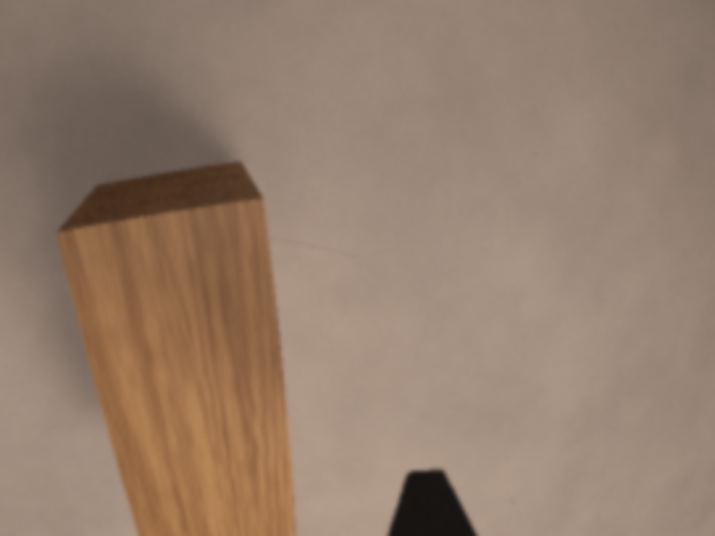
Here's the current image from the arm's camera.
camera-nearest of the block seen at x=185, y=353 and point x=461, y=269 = block seen at x=185, y=353
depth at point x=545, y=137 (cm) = 19
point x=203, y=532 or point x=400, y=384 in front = point x=203, y=532
